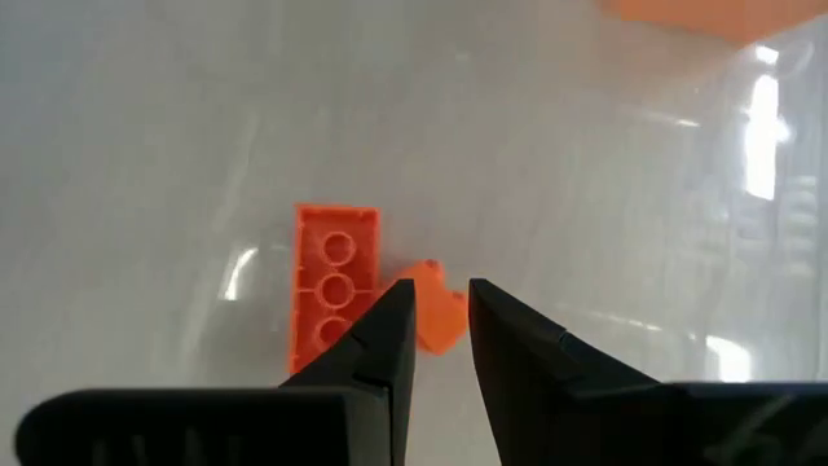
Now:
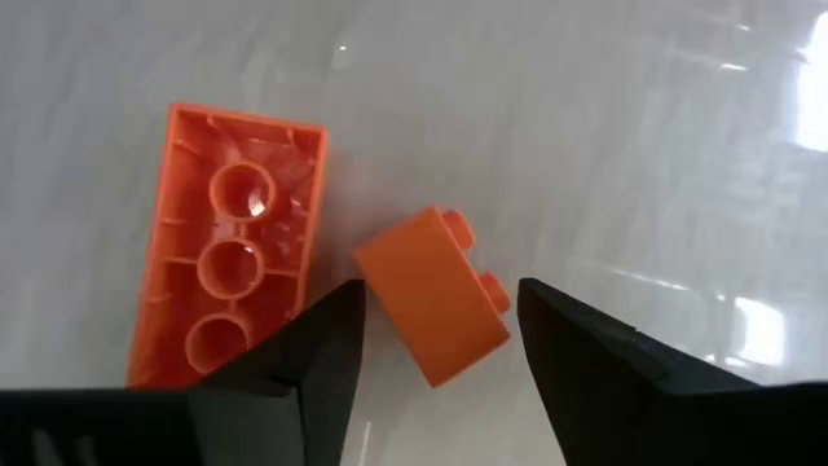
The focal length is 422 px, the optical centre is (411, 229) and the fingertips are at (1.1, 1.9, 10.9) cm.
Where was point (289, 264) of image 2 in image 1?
[366, 286]
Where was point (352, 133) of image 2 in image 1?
[390, 210]
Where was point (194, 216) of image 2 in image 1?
[313, 264]
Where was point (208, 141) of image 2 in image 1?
[316, 222]
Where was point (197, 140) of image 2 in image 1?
[310, 222]
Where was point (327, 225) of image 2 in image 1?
[383, 264]
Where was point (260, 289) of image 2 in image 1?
[353, 301]
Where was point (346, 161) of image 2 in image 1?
[390, 226]
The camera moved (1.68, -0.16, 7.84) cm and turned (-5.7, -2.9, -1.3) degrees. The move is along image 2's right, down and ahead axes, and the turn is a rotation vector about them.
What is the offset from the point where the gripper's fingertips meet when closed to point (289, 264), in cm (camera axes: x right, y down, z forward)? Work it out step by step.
Same point in image 1: (366, 286)
Lens distortion: small
Without the rotation = (366, 286) rotated by (5.7, 2.9, 1.3) degrees = (387, 243)
Parallax in x = 387 − 289 = 98 px
Pixels from centre = 387 − 411 = -24 px
Depth = (focal length × move right − pixels from centre × move ahead) / parallax = (422 × 1.68 − (-24) × 7.84) / 98 = (708.96 − (-188.16)) / 98 = 897.12 / 98 = 9.2 cm
Right of the camera = (x − centre x) × depth / focal length = (289 − 411) × 9.2 / 422 = -2.7 cm
Down from the camera = (y − centre y) × depth / focal length = (264 − 229) × 9.2 / 422 = 0.8 cm
Offset = (right, down, depth) − fingertips = (-2.7, 0.8, 9.2) − (1.1, 1.9, 10.9) = (-3.8, -1.1, -1.7) cm
If I closed now, would that point be between the fingertips? maybe
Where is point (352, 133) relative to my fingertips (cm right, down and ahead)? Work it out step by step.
Same point in image 1: (390, 210)
Lens distortion: small
Without the rotation = (390, 210) rotated by (5.7, 2.9, 1.3) degrees = (412, 167)
Parallax in x = 412 − 352 = 60 px
Pixels from centre = 412 − 411 = 1 px
Depth = (focal length × move right − pixels from centre × move ahead) / parallax = (422 × 1.68 − 1 × 7.84) / 60 = (708.96 − 7.84) / 60 = 701.12 / 60 = 11.7 cm
Right of the camera = (x − centre x) × depth / focal length = (352 − 411) × 11.7 / 422 = -1.6 cm
Down from the camera = (y − centre y) × depth / focal length = (133 − 229) × 11.7 / 422 = -2.7 cm
Offset = (right, down, depth) − fingertips = (-1.6, -2.7, 11.7) − (1.1, 1.9, 10.9) = (-2.7, -4.6, 0.8) cm
If I closed now, would that point be between the fingertips? no
